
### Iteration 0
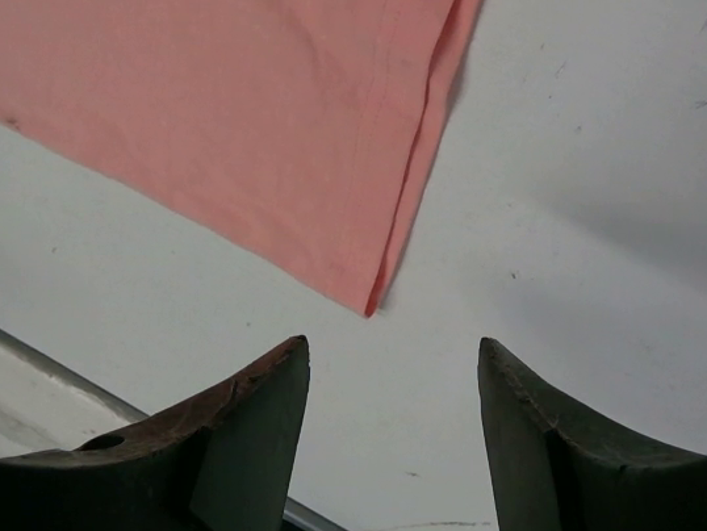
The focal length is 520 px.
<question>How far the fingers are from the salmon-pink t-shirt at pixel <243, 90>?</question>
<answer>15.6 centimeters</answer>

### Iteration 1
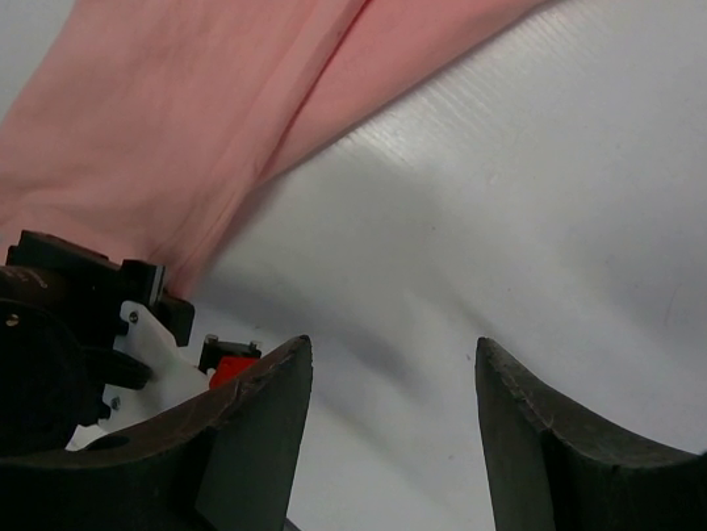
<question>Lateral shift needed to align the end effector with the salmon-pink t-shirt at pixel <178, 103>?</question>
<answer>13.3 centimeters left</answer>
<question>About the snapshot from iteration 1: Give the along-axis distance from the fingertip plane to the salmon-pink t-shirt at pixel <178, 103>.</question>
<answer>19.2 centimeters</answer>
